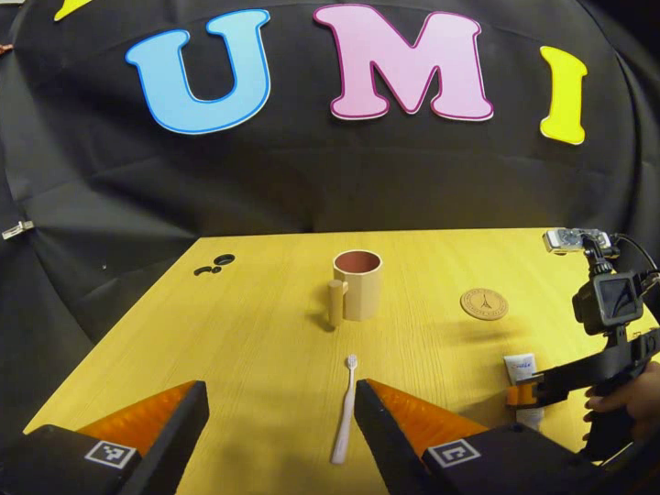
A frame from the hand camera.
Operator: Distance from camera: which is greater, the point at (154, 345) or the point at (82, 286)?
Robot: My answer is the point at (82, 286).
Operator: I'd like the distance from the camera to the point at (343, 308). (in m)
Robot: 0.460 m.
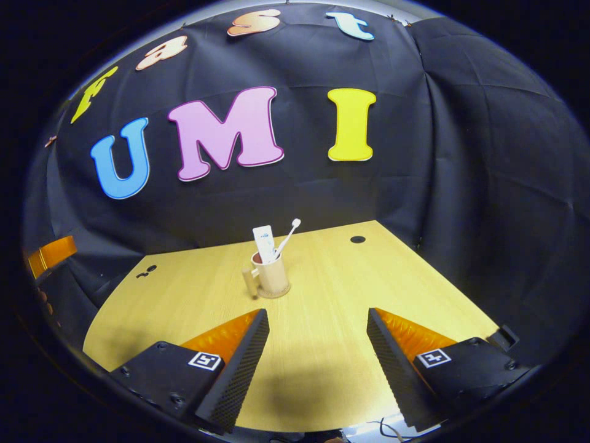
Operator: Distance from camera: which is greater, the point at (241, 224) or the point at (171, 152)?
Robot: My answer is the point at (241, 224).
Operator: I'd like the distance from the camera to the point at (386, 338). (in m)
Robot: 0.089 m.
